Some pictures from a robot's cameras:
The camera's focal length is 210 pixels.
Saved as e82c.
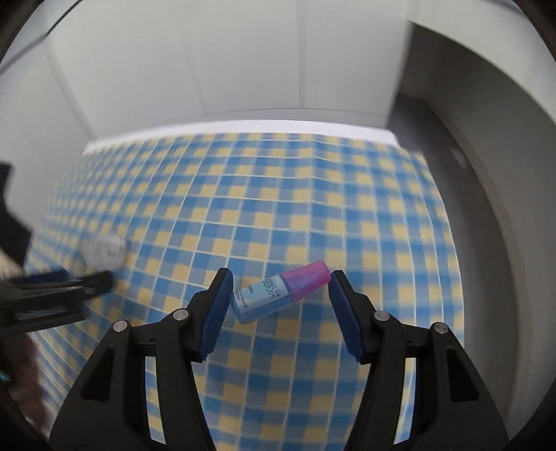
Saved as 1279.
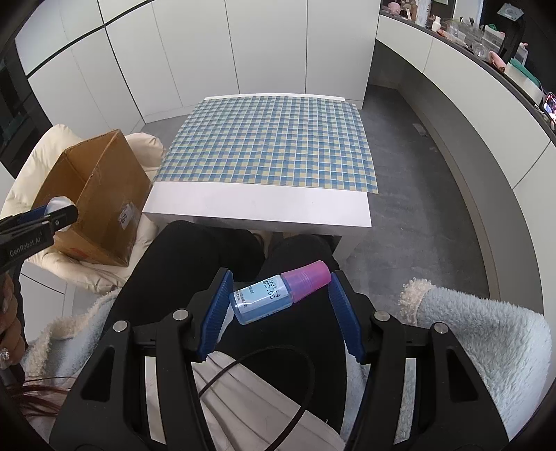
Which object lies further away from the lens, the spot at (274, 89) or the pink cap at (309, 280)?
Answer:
spot at (274, 89)
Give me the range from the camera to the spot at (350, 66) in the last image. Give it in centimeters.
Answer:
108.9
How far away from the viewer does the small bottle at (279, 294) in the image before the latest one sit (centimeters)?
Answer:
10.2
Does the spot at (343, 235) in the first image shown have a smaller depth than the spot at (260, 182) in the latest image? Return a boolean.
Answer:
true
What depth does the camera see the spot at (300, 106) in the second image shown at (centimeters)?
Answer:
64.6
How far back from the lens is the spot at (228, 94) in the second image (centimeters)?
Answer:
132.0
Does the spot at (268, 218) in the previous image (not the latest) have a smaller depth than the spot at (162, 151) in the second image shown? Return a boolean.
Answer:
true
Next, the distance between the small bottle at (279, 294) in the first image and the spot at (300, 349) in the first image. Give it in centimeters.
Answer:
9.6
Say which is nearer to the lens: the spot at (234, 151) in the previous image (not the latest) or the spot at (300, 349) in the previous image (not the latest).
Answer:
spot at (300, 349) in the previous image (not the latest)
